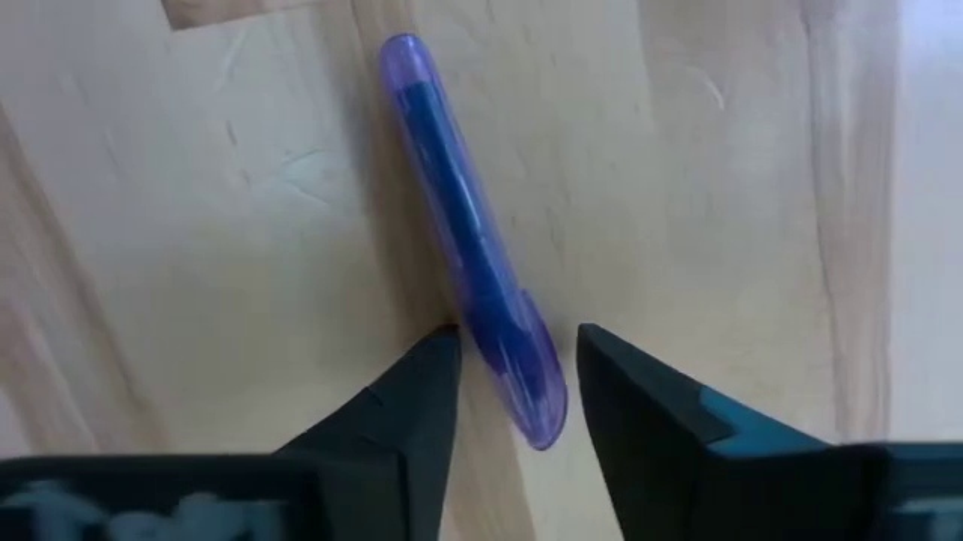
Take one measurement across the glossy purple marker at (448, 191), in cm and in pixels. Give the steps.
True size ≈ 9.6 cm
Endpoints: (385, 41), (555, 441)
Apparent size = √((555 - 385)² + (441 - 41)²) = 435 px
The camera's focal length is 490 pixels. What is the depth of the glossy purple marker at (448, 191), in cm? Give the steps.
Depth = focal length · true size / apparent size = 490 · 9.6 / 435 = 10.8 cm
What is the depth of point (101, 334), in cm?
10.4
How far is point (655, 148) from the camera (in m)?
0.11
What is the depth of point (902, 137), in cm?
12.3
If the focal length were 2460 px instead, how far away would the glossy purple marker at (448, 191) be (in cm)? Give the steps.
Depth = focal length · true size / apparent size = 2460 · 9.6 / 435 = 54.3 cm
